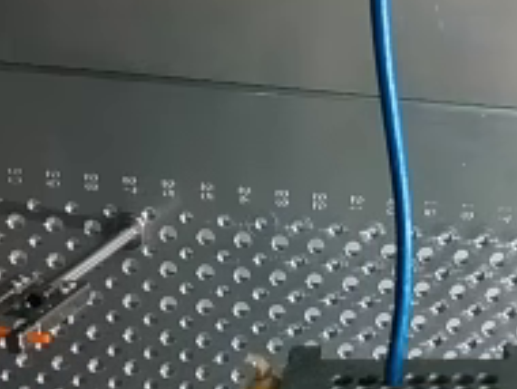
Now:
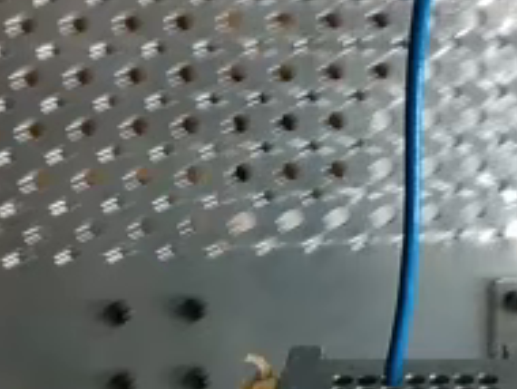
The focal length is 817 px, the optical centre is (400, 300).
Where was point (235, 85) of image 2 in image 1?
out of view
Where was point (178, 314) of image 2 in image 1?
out of view
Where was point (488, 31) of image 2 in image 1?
out of view
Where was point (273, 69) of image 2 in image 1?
out of view
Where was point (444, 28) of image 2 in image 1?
out of view
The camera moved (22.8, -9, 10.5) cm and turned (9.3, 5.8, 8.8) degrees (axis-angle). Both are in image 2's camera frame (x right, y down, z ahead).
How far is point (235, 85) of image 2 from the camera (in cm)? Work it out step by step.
Match in image 1: out of view, so can't triangulate
Depth ~ 33.4 cm
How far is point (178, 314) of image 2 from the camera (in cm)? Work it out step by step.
Match in image 1: out of view, so can't triangulate
Depth ~ 34.4 cm
